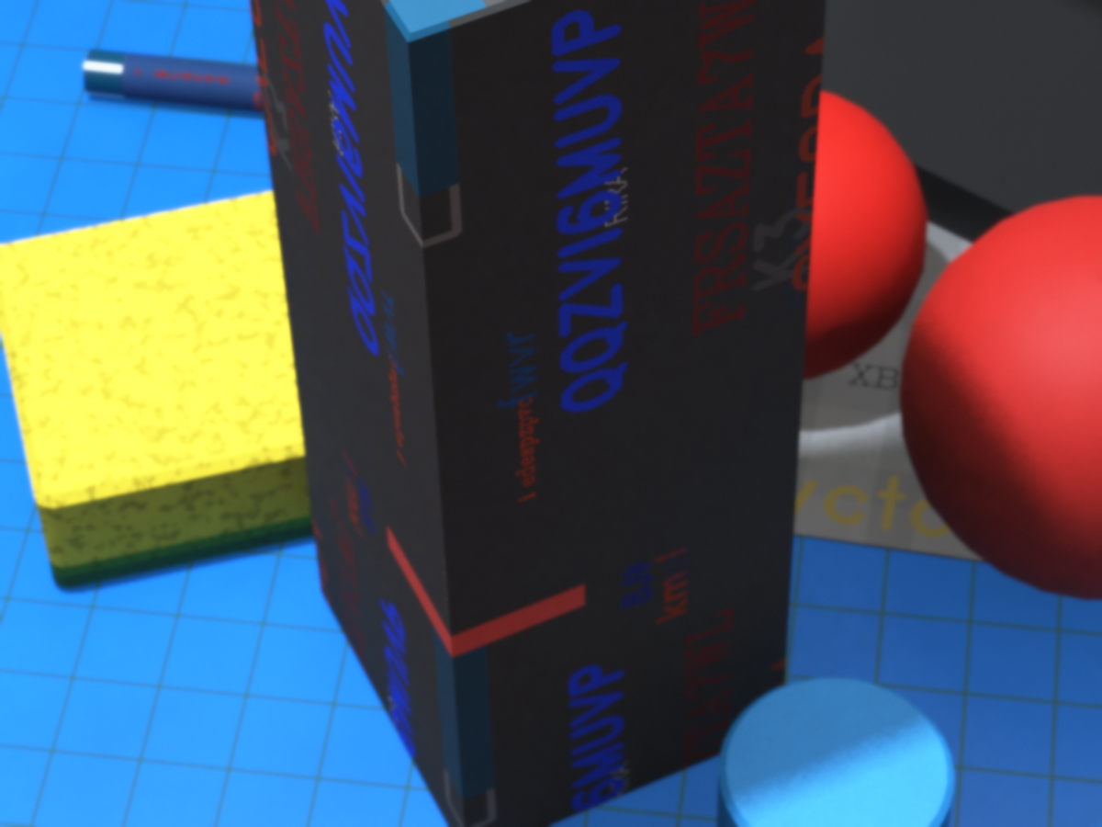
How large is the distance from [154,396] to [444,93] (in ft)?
0.672

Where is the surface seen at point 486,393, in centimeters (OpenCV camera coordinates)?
(-1.0, -0.3, 52.6)

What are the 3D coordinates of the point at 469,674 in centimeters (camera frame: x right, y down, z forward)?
(-1.4, 4.6, 58.0)

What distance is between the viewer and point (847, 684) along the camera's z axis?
0.593 meters

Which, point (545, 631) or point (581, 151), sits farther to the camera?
point (545, 631)

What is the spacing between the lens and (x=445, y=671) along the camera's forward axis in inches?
22.94

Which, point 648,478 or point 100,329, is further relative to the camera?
point 100,329

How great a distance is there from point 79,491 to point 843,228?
160mm

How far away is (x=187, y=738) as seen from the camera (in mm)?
645

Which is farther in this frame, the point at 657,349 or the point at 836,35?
the point at 836,35

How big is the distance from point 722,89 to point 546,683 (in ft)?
0.453

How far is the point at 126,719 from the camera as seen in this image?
0.648 metres

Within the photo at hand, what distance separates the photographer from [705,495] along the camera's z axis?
57.3 cm

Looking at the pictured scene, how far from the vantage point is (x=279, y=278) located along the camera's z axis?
0.682 metres

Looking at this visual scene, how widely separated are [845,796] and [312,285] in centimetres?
12.9

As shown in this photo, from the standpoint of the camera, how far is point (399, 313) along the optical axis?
0.522m

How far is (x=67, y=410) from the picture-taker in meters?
0.660
